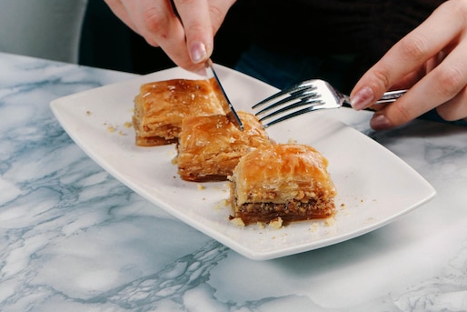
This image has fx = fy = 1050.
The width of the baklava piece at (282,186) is 5 centimetres.
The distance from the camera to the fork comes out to 65 centimetres.
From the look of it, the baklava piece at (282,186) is 57 centimetres from the camera.
